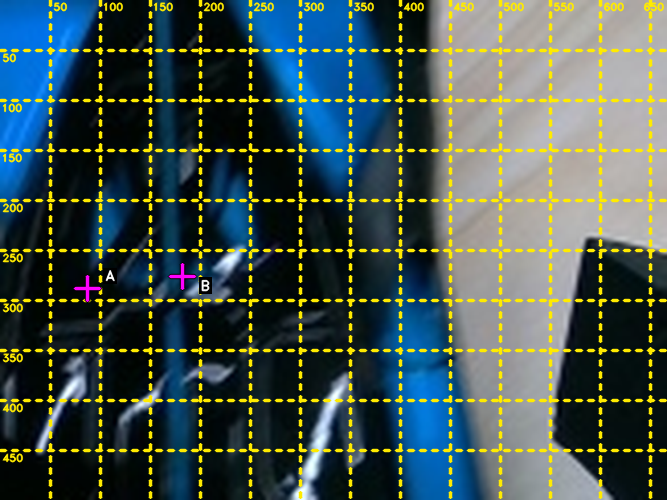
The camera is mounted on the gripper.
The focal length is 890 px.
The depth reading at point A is 0.08m.
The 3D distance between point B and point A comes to 0.01m.
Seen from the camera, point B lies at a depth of 0.08m.
